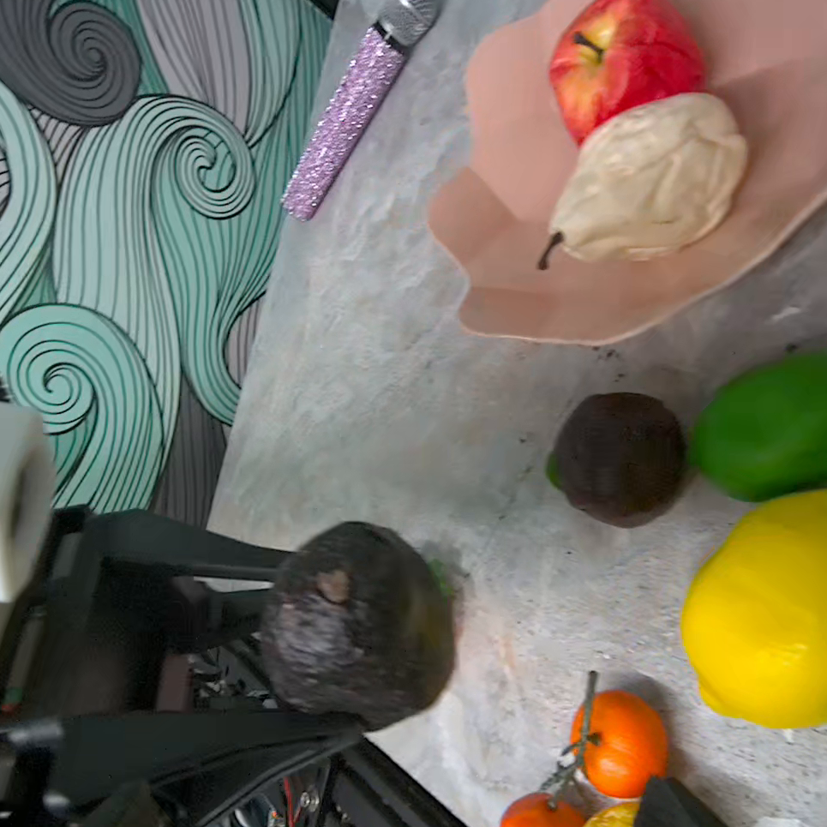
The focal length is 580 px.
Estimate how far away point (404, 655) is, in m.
0.15
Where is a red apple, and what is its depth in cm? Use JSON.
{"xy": [626, 57], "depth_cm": 27.3}
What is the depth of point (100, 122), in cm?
62.8
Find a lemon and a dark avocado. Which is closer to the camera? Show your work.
Lemon: pixel (803, 601), depth ≈ 18.7 cm
Dark avocado: pixel (357, 614), depth ≈ 14.0 cm
Comparison: 14.0 < 18.7
Answer: dark avocado
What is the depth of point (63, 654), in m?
0.16
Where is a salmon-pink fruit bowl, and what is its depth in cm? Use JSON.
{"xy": [814, 44], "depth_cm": 25.9}
